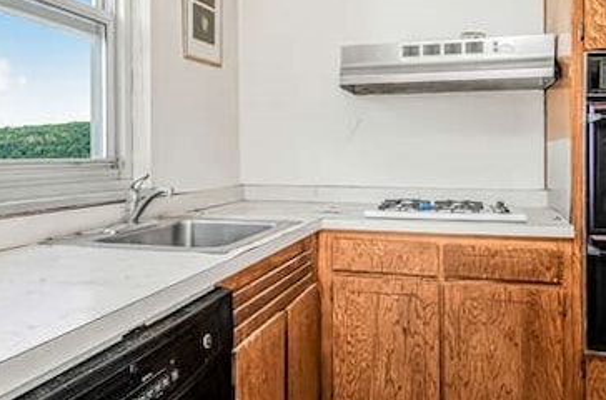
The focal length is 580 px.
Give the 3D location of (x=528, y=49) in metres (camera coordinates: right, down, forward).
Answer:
(0.87, -0.58, 2.22)

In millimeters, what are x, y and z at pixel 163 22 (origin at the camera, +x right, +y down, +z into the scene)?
(-554, -708, 2300)

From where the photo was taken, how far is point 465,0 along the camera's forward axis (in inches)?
106

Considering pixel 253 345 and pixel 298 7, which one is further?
pixel 298 7

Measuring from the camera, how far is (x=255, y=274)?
1564 mm

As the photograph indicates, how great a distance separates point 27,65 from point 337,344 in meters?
1.44

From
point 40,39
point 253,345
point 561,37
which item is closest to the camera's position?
point 253,345

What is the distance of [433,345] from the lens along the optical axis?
2132mm

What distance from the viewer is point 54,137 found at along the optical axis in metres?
1.91

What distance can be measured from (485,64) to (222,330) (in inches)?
61.4

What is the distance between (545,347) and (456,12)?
1.55 m

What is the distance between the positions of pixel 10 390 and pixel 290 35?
2461mm

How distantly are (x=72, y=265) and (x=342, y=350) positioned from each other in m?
1.22

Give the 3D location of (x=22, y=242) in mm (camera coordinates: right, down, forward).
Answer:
(-763, 114, 1587)

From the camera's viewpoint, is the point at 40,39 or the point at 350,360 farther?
the point at 350,360

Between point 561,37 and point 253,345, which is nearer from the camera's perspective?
point 253,345

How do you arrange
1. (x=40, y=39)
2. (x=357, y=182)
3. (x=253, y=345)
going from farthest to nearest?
(x=357, y=182) → (x=40, y=39) → (x=253, y=345)

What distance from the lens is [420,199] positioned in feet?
9.02

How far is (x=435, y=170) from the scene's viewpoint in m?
2.78

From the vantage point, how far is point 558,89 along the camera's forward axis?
2.32m

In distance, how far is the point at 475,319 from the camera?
2.09 m

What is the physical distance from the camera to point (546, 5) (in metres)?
2.55

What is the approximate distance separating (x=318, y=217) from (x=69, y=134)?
95 centimetres
